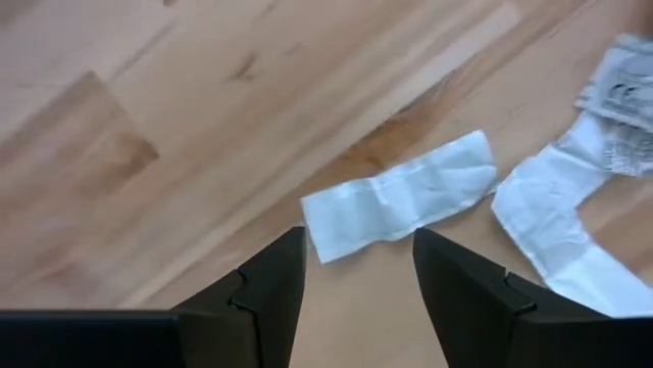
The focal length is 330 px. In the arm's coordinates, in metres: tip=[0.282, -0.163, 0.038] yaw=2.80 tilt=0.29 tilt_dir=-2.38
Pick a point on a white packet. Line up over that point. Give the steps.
White packet: pixel (400, 194)
Spot straight below the gripper: (343, 225)
Error right in the image ~ 0.024 m
Error up in the image ~ 0.014 m
Image right, in the arm's axes = (cos(yaw), sin(yaw)) = (cos(2.80), sin(2.80)) = (-0.942, 0.335)
Image up, in the arm's axes = (-sin(yaw), cos(yaw)) = (-0.335, -0.942)
Move = error right * image right + error up * image up = 0.024 * (-0.942, 0.335) + 0.014 * (-0.335, -0.942) = (-0.027, -0.005) m
Target = tip + move = (0.282, -0.163) + (-0.027, -0.005) = (0.255, -0.168) m
Distance to move = sqrt((-0.027)**2 + (-0.005)**2) = 0.027 m
Lined up to begin with (within 0.02 m)? 0.027 >= 0.02, so no
